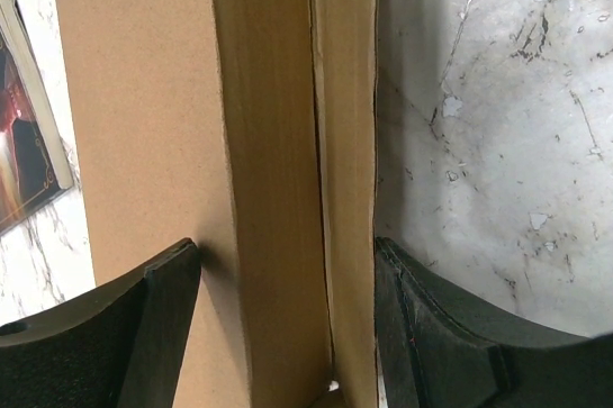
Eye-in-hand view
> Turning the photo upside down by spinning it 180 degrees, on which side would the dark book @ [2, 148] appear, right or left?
right
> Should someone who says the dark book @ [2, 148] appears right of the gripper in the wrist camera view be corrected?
yes
